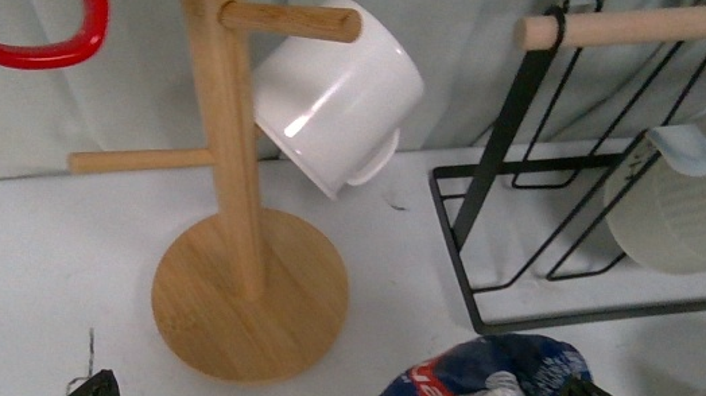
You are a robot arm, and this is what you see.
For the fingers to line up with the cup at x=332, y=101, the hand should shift 14 millimetres right.
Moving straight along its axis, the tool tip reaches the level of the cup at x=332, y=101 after 154 millimetres.
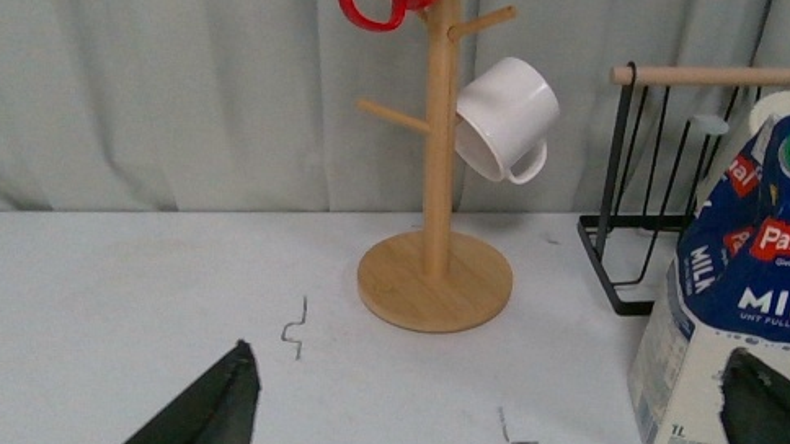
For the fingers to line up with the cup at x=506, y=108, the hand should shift 55 millimetres right.
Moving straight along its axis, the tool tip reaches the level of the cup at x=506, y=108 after 361 millimetres.
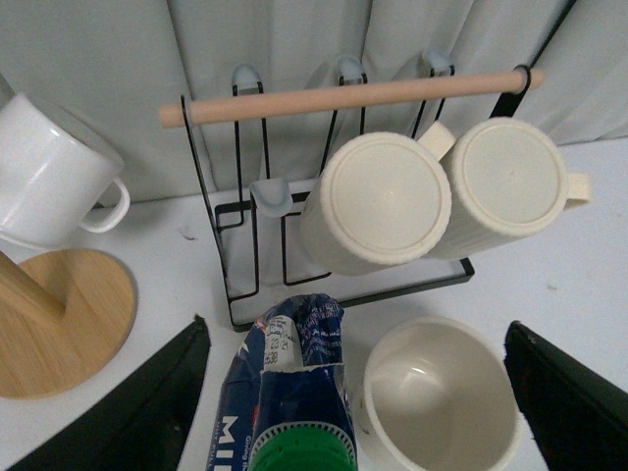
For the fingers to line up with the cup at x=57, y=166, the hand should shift 150 millimetres left.
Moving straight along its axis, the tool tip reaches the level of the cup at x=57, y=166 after 129 millimetres.
